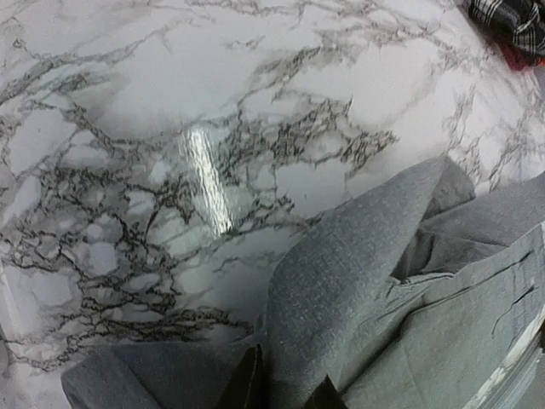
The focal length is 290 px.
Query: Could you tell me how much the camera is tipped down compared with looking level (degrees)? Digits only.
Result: 72
